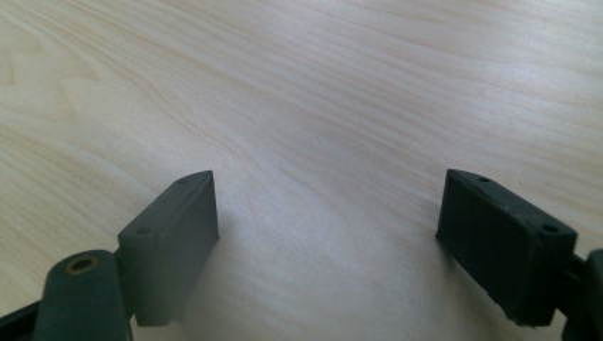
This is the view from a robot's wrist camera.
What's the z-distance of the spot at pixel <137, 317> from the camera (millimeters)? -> 64
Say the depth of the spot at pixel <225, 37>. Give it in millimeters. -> 153
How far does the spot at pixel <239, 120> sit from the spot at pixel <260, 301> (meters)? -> 0.070
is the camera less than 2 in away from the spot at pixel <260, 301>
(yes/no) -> no
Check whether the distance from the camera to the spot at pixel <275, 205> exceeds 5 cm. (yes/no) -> yes
